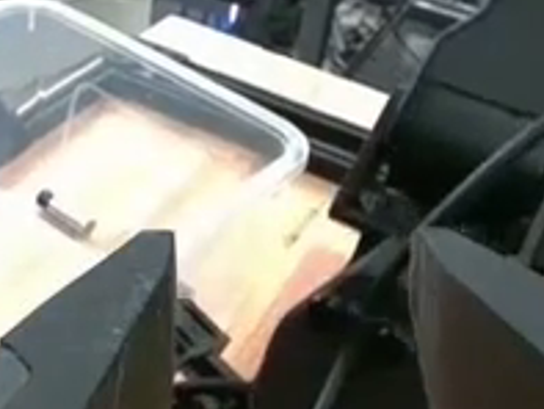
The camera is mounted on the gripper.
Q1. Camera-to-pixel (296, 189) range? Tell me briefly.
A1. Estimated at 30.0 inches.

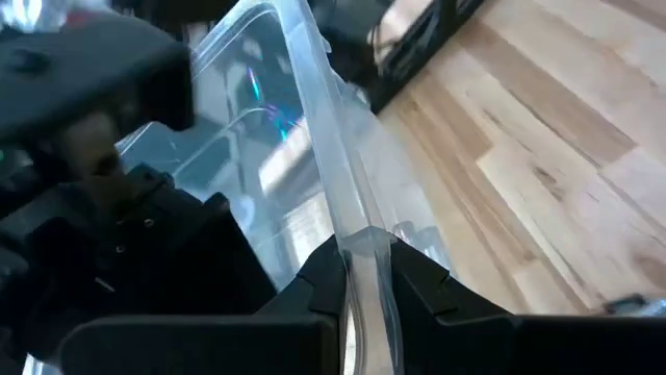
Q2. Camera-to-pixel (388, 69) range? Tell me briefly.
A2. Estimated at 21.9 inches.

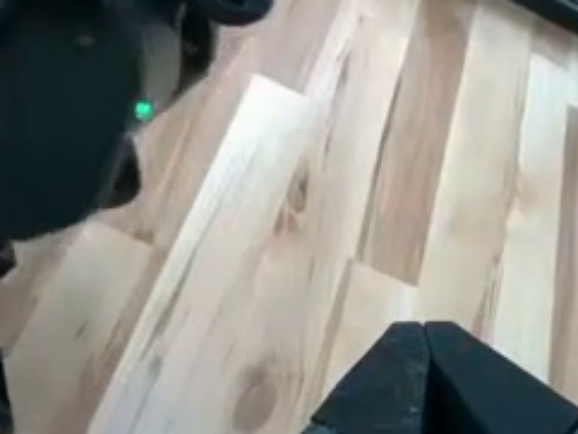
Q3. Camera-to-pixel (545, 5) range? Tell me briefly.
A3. Estimated at 24.7 inches.

